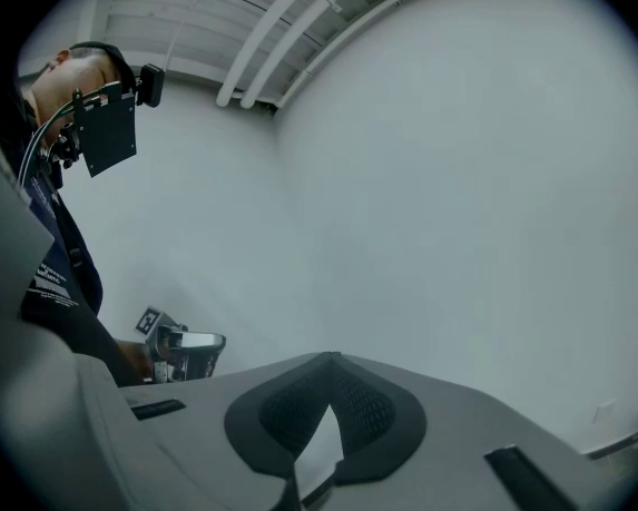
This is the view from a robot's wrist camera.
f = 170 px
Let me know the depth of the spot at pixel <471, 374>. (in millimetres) Around 453 millimetres
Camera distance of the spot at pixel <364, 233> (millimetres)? Around 868 millimetres
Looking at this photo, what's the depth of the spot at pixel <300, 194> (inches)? Around 47.4 inches
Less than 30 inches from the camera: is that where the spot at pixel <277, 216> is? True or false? False
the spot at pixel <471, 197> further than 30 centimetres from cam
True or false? True
